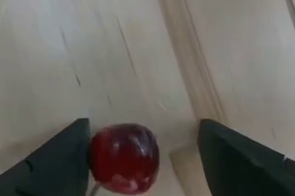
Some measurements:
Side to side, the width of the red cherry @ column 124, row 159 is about 22 millimeters.
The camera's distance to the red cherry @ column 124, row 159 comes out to 96 millimeters.
